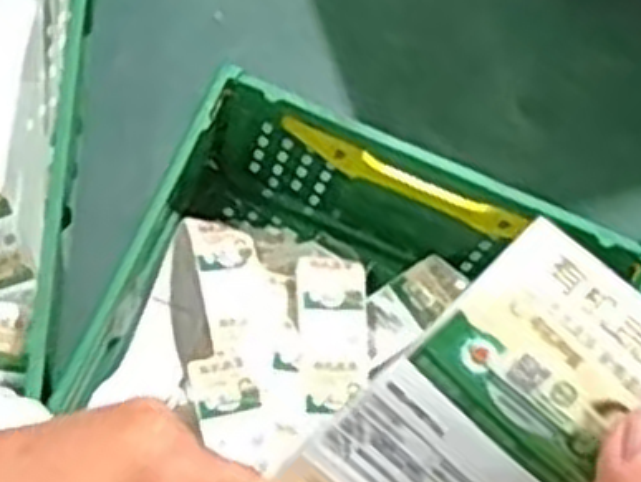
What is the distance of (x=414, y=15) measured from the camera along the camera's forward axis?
4.189ft

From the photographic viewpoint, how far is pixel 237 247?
105.8 centimetres

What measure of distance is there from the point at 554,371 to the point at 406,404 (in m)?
0.04

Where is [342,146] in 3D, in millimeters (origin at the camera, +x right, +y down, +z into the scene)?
(17, -82, 1018)

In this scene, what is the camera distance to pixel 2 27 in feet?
3.76

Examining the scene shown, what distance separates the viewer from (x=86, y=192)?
3.668 ft

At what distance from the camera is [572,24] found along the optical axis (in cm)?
132.0

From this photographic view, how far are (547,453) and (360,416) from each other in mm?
46

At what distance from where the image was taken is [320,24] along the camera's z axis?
1.25 m

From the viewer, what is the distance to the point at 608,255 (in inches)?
38.37

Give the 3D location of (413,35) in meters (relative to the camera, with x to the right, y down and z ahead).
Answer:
(0.096, -0.220, 1.267)

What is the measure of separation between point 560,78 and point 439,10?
14.8 centimetres

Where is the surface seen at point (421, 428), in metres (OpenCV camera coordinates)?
(0.025, 0.047, 0.293)

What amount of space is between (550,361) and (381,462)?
0.05 metres

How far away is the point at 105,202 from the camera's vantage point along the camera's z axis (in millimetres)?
1122

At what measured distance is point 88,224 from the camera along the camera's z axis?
1.11 metres
